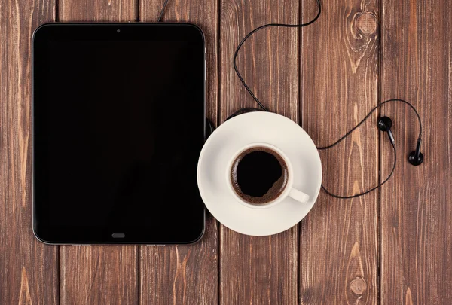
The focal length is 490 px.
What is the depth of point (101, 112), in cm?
54.0
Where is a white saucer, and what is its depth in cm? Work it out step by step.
Location: (248, 135)
Endpoints: (220, 221), (295, 123)
Size in the image = sqrt((295 - 220)^2 + (221 - 123)^2) = 123 px
Physical size: about 13.1 cm
Depth = focal length * physical size / size in the image = 490 * 13.1 / 123 = 52.2 cm
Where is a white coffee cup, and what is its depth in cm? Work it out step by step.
Location: (285, 192)
Endpoints: (229, 161), (308, 199)
Size in the image = sqrt((308 - 229)^2 + (199 - 161)^2) = 88 px
Physical size: about 9.0 cm
Depth = focal length * physical size / size in the image = 490 * 9.0 / 88 = 50.1 cm
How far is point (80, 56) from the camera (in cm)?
53.9
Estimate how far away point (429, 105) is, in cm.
55.3
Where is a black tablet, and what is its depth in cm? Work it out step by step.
Location: (117, 132)
Endpoints: (115, 242), (120, 23)
Size in the image = sqrt((120 - 115)^2 + (242 - 23)^2) = 219 px
Physical size: about 24.0 cm
Depth = focal length * physical size / size in the image = 490 * 24.0 / 219 = 53.7 cm
